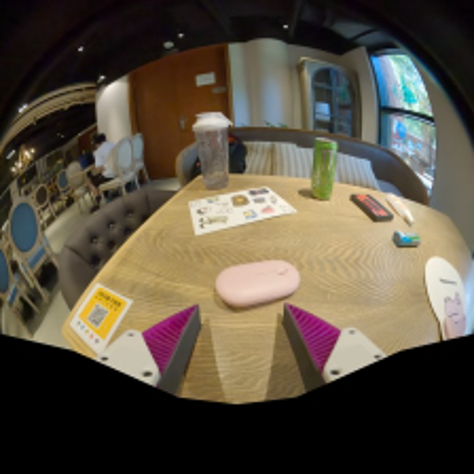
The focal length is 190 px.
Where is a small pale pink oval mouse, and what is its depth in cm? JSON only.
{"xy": [244, 284], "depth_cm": 21.6}
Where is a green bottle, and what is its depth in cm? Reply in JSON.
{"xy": [324, 159], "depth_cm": 36.6}
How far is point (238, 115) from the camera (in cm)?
239.2
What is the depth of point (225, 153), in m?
0.46
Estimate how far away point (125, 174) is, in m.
2.17
